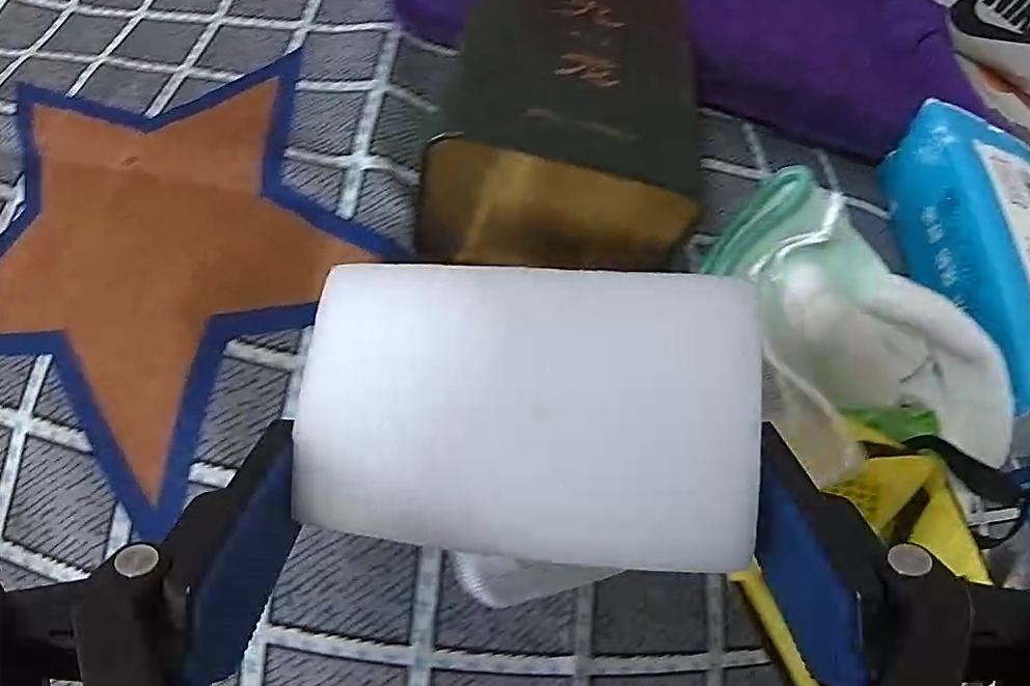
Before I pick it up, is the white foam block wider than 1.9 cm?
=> yes
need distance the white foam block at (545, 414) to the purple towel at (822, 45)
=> 35.5 cm
